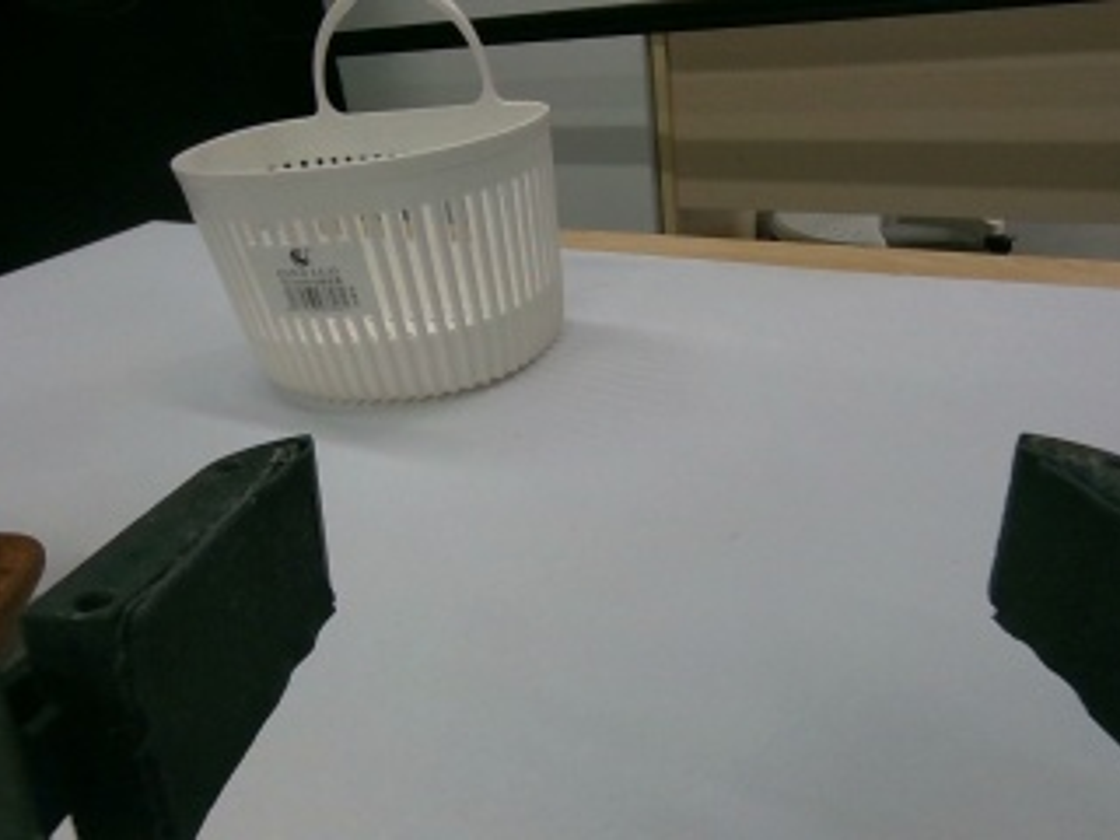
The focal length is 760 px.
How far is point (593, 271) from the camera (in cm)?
43.7
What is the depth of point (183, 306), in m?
0.460
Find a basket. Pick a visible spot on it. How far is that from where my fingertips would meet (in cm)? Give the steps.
Where the fingertips would meet: pixel (652, 463), depth ≈ 11.2 cm
Basket: pixel (379, 278), depth ≈ 28.8 cm
Forward = object depth − fingertip depth = 28.8 − 11.2 = 17.6 cm
Right of the fingertips ≈ -8.9 cm
Down from the fingertips ≈ -6.0 cm
Distance = √(forward² + right² + down²) = √(17.6² + (-8.9)² + (-6.0)²) = 20.6 cm
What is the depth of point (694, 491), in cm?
24.9
